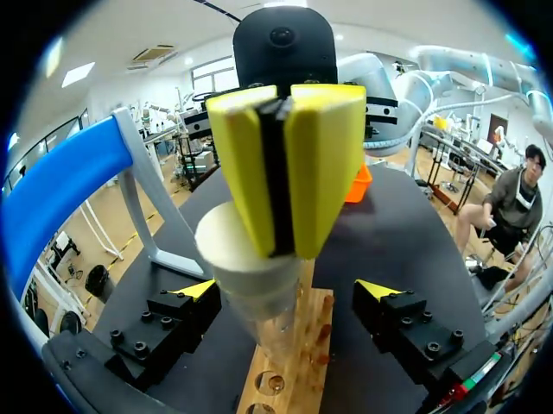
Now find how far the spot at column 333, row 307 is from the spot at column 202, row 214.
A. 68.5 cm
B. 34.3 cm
B.
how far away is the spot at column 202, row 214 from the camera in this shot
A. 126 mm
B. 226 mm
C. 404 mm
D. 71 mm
C.
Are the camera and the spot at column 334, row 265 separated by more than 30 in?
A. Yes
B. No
B.
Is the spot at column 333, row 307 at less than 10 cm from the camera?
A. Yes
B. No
B.
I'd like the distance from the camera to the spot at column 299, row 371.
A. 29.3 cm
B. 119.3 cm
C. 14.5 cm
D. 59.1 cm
C.
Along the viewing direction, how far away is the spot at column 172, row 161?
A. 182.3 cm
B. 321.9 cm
B.
